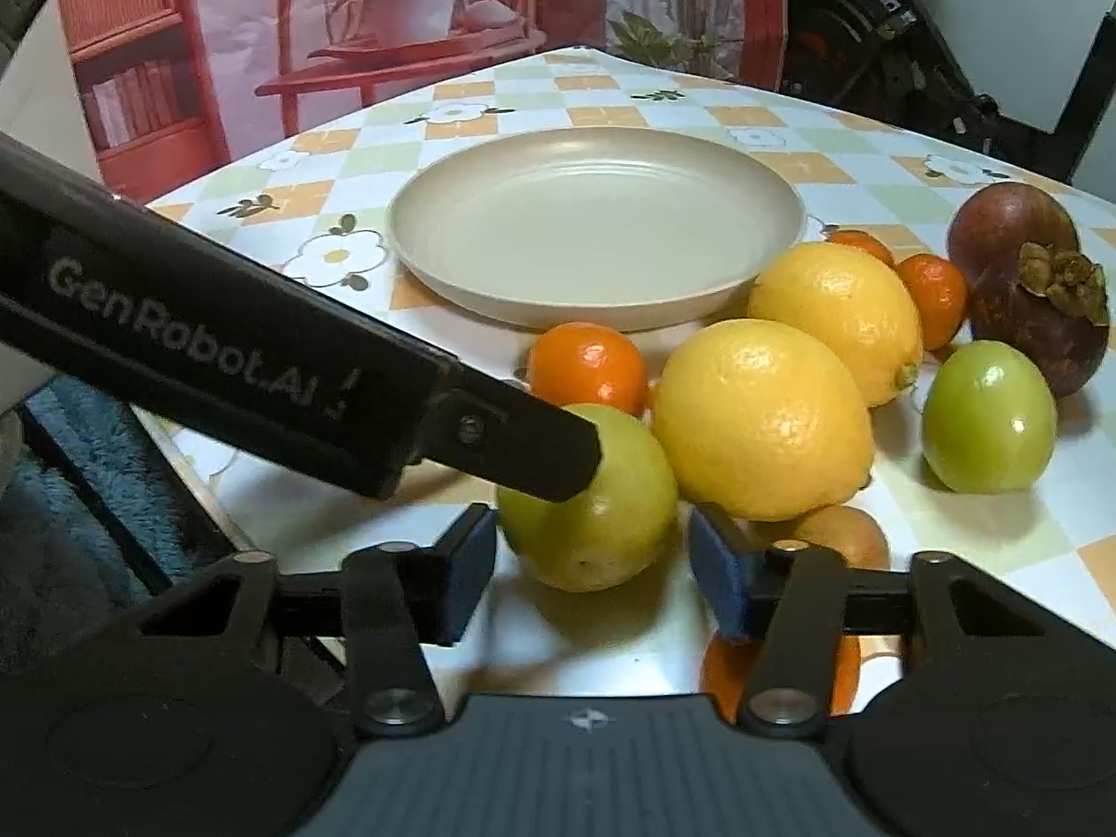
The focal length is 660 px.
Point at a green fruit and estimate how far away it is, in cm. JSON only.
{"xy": [610, 532], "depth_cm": 13.0}
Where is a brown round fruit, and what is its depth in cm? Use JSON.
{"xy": [1013, 213], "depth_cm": 24.1}
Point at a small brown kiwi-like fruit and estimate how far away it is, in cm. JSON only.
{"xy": [850, 532], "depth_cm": 15.4}
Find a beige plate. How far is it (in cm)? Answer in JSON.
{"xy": [630, 229], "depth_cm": 32.5}
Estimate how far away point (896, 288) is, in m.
0.20
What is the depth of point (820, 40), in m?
1.17
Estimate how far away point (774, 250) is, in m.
0.29
